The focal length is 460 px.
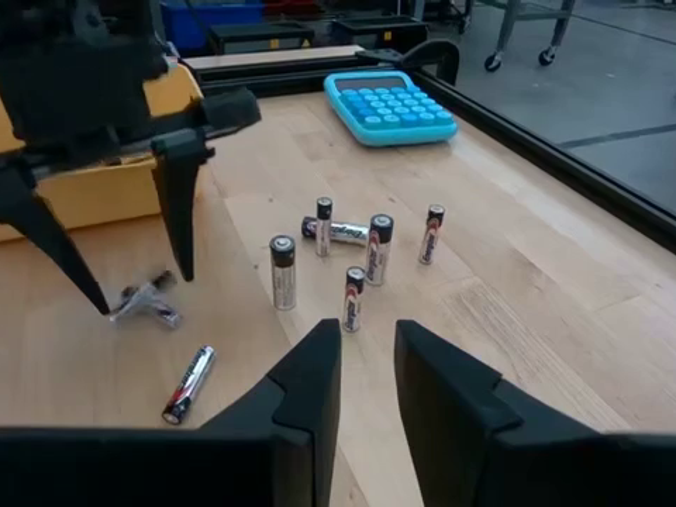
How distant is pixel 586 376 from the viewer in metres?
0.25

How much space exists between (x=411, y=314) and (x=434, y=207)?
7.1 cm

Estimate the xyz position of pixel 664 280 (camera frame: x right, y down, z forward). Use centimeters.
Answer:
(22.4, 1.9, 31.6)

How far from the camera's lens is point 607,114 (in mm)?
2791

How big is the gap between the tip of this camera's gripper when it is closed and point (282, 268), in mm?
151

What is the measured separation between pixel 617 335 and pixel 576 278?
0.05m

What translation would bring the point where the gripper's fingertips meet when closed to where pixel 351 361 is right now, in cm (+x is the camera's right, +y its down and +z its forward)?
(-0.1, 4.0, 13.9)

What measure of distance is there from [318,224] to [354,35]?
2025 millimetres

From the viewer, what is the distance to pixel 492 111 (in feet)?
1.62

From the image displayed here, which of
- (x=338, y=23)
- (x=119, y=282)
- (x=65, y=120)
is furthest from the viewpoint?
(x=338, y=23)

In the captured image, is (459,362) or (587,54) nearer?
(459,362)

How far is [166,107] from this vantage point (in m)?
0.40

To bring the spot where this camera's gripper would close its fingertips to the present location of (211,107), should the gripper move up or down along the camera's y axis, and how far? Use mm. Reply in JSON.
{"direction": "up", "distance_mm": 95}

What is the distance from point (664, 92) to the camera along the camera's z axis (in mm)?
3158

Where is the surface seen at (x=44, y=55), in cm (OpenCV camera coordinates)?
(-12.0, -8.1, 18.2)

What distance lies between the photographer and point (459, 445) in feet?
0.22

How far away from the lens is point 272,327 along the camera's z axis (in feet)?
0.87

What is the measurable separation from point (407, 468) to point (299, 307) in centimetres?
11.2

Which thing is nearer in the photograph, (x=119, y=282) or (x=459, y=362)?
(x=459, y=362)

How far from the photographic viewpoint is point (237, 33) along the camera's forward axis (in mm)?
1939

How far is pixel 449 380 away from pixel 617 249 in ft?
1.08

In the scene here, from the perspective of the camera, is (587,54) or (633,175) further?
(587,54)

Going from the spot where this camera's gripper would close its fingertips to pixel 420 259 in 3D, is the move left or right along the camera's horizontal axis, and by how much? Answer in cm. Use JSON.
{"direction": "right", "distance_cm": 4.9}

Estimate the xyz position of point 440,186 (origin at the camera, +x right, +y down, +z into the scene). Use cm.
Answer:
(8.9, -5.8, 40.1)

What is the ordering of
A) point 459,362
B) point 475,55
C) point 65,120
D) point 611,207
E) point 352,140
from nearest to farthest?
1. point 459,362
2. point 65,120
3. point 611,207
4. point 352,140
5. point 475,55

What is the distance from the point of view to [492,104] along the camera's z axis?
9.258ft

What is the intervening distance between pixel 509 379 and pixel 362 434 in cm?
8.7
